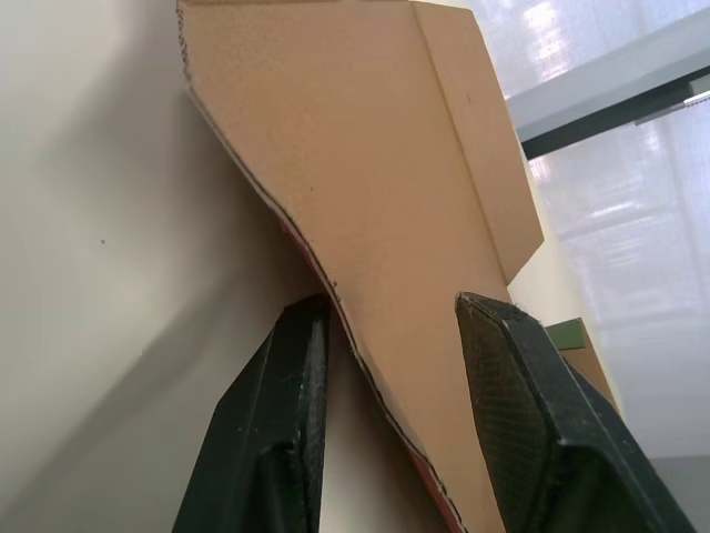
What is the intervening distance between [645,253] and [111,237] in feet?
3.505

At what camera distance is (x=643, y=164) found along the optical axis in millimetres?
830

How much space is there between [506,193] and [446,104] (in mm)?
83

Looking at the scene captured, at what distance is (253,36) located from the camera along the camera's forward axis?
93 mm

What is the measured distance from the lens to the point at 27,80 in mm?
80

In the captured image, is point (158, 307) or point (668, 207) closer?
point (158, 307)

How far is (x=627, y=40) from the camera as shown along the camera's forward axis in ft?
2.363

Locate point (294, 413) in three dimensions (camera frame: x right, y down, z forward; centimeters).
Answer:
(-0.9, 2.0, 6.2)

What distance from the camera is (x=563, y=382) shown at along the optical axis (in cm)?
6.4

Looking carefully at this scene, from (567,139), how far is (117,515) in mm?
901

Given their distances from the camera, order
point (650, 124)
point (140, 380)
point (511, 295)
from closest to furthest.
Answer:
point (140, 380) < point (511, 295) < point (650, 124)

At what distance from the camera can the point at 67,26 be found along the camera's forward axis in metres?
0.089

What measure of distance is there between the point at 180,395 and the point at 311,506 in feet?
0.121

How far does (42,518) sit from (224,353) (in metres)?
0.041

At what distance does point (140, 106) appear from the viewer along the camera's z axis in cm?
9.7

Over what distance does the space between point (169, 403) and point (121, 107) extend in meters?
0.063

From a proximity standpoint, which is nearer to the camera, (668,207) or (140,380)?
(140,380)

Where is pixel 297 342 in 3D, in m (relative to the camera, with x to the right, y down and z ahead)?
(-0.010, 0.013, 0.075)

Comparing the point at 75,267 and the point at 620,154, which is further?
the point at 620,154

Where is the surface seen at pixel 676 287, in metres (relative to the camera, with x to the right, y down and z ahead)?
(0.698, 0.040, 0.949)

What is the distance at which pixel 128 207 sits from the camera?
0.292 feet

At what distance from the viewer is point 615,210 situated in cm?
88.8

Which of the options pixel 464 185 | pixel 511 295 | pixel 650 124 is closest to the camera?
pixel 464 185
